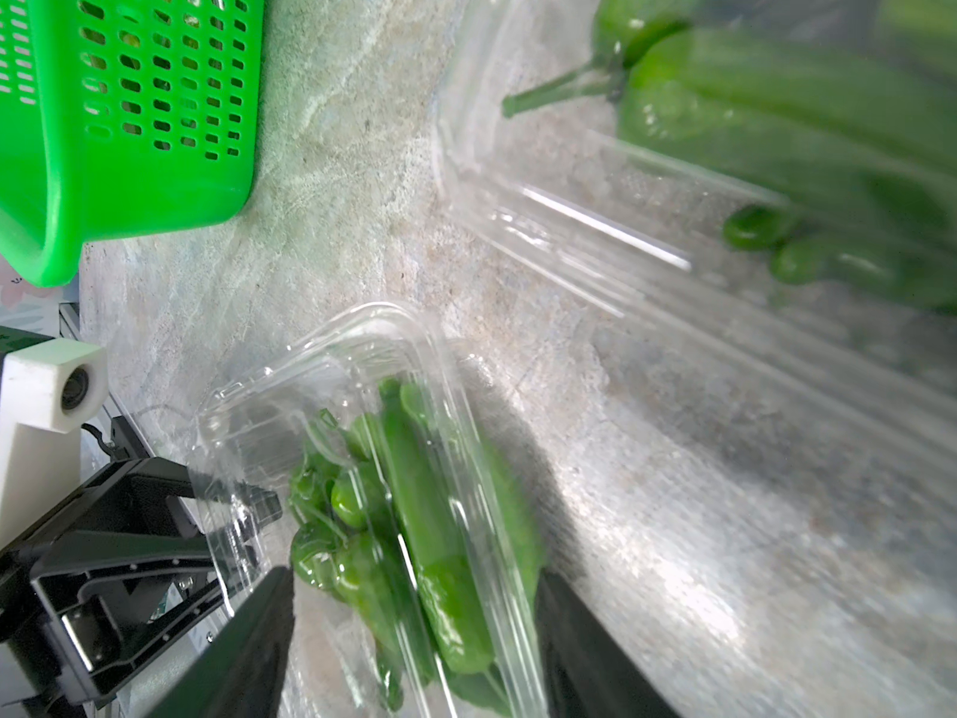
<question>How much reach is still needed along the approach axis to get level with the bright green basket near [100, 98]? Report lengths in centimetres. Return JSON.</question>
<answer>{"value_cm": 11.0}</answer>
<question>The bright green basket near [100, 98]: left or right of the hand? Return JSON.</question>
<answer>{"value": "left"}</answer>
